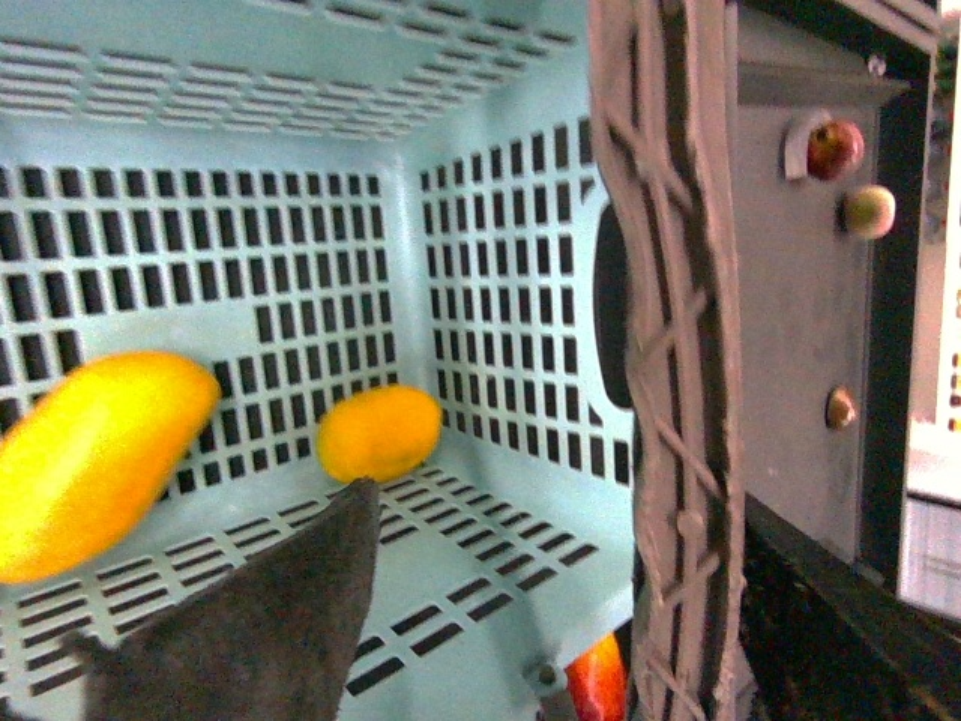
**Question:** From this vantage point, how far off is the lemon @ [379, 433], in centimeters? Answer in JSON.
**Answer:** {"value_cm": 36.1}

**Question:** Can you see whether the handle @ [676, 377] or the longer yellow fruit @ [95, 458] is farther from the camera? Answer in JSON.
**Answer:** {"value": "longer yellow fruit"}

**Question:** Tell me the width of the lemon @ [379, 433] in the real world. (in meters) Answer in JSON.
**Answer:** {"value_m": 0.084}

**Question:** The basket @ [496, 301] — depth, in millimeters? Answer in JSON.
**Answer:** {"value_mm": 357}

